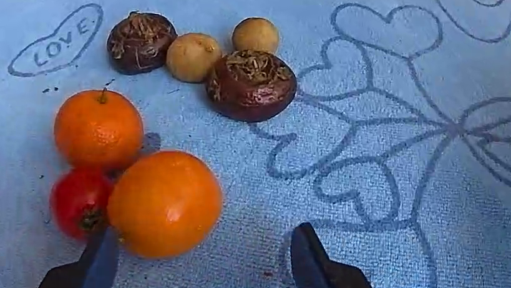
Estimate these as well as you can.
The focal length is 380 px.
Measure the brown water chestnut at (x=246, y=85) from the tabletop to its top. approx. 2.0 cm
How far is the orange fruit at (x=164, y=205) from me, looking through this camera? approx. 12.6 cm
